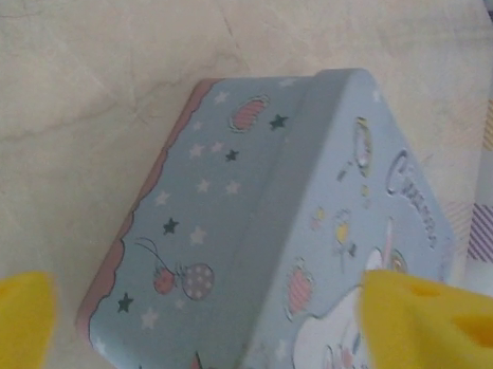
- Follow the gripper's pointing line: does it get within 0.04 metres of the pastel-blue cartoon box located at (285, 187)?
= yes
